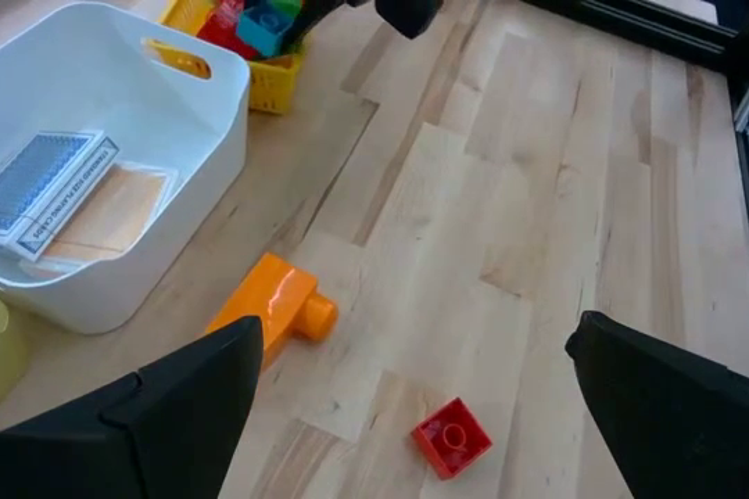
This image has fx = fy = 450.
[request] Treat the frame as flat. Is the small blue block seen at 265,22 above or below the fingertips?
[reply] Above
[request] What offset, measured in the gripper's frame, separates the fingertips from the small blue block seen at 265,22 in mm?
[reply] Left: 94 mm; up: 104 mm; forward: 275 mm
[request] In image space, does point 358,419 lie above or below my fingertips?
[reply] Below
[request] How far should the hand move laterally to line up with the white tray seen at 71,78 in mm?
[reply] Left: 230 mm
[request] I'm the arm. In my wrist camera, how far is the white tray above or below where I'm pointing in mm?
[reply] Up: 65 mm
